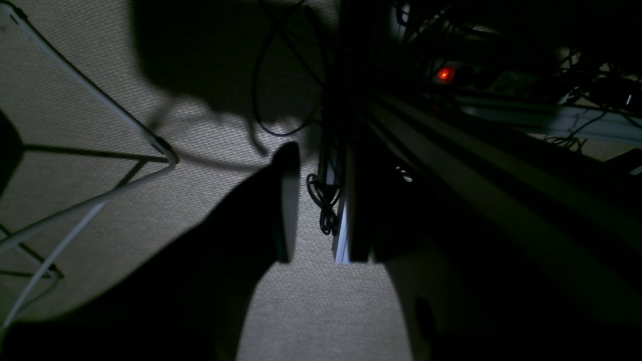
What is the direct line distance between the point at x=341, y=329 and the point at x=20, y=129 in inches? Digits only.
Answer: 39.5
Locate the white tubular stand and estimate the distance from the camera (inches).
Answer: x=119, y=110, 24.7 inches
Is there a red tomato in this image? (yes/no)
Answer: no
In this photo, does the point at x=27, y=217 lie less than 10 inches from the point the shot was taken from? (yes/no)
Answer: no
